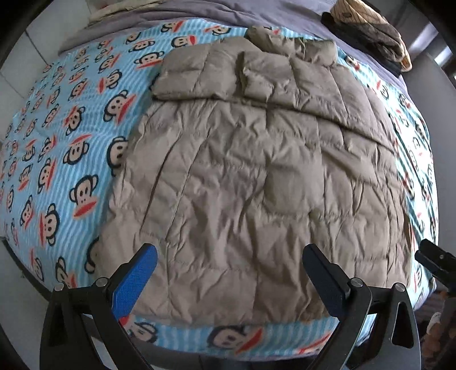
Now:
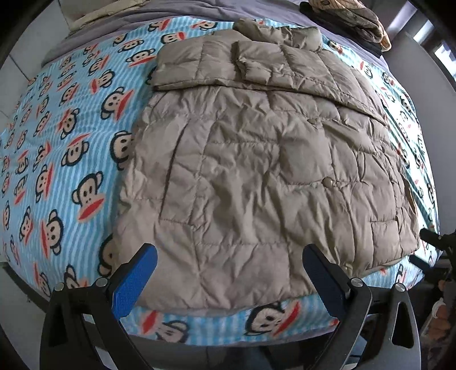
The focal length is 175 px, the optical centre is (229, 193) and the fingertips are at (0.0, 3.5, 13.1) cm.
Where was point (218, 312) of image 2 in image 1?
[181, 324]
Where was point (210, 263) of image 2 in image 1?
[179, 280]
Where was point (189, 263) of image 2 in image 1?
[160, 276]
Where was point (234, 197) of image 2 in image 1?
[210, 221]
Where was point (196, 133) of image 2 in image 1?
[184, 151]
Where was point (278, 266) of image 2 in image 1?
[244, 294]
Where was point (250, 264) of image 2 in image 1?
[216, 288]
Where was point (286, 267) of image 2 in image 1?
[251, 296]
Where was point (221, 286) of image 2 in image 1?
[186, 302]
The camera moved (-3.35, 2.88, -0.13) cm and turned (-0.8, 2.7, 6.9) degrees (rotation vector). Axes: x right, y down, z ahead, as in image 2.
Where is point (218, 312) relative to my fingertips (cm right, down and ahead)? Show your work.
Same point in image 1: (181, 324)
Lens distortion: too large to triangulate
Depth by eye ≈ 16.2 cm
Right of the camera ≈ -1.3 cm
Down from the camera ≈ 13.3 cm
Offset = (right, down, depth) - fingertips = (-1.3, 13.3, 16.2) - (0.0, 3.5, 13.1) = (-1.3, 9.8, 3.1) cm
Would the fingertips close on that exact spot? no
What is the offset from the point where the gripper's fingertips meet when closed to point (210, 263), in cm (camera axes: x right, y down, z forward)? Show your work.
Same point in image 1: (179, 280)
Lens distortion: too large to triangulate
Depth by eye ≈ 18.0 cm
Right of the camera ≈ -2.1 cm
Down from the camera ≈ 7.7 cm
Offset = (right, down, depth) - fingertips = (-2.1, 7.7, 18.0) - (0.0, 3.5, 13.1) = (-2.1, 4.2, 4.9) cm
Would the fingertips close on that exact spot? no
